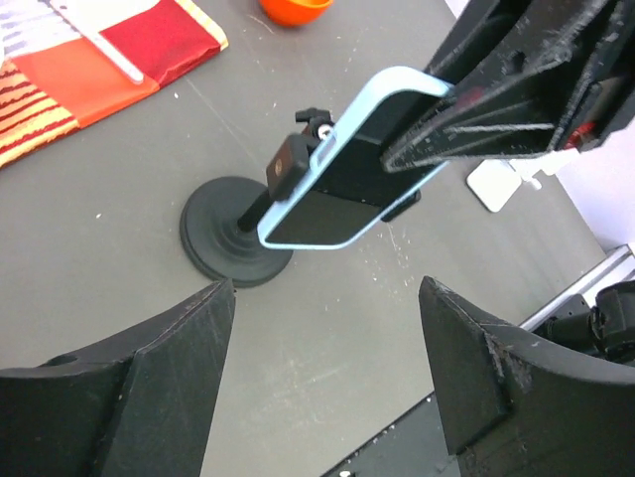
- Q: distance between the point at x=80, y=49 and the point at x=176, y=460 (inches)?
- 17 inches
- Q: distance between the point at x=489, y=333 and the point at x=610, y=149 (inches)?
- 30 inches
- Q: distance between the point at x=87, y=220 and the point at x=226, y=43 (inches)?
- 10 inches
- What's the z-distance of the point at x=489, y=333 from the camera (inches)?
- 4 inches
